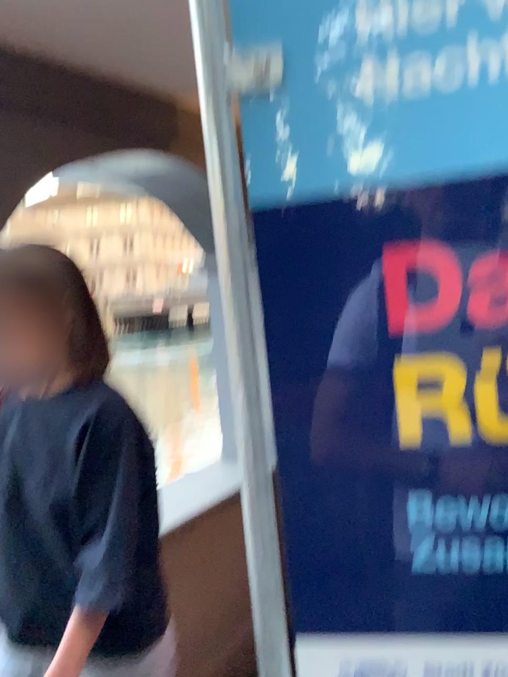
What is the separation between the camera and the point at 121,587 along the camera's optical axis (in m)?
1.47

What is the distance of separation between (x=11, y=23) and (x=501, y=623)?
1757 mm

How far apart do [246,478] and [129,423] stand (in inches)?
36.7

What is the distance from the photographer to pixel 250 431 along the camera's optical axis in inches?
29.1

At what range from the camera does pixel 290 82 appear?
72 cm

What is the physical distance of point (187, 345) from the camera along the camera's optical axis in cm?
380

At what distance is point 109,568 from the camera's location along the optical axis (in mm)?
1496

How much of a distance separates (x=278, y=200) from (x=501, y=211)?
19 centimetres

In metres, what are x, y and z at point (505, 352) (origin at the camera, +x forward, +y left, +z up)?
(0.68, -0.21, -0.01)

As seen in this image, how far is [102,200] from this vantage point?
288 centimetres

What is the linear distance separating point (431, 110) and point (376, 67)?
0.19 feet

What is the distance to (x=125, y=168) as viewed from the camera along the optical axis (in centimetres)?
287

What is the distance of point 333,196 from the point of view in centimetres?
72

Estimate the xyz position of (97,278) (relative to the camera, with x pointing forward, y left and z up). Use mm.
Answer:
(2993, 552, 213)

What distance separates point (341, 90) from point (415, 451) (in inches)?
12.4

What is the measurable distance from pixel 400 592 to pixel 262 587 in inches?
4.8

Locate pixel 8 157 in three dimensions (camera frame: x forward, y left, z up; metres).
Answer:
(2.38, 0.69, 0.51)

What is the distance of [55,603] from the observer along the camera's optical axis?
1.62 metres
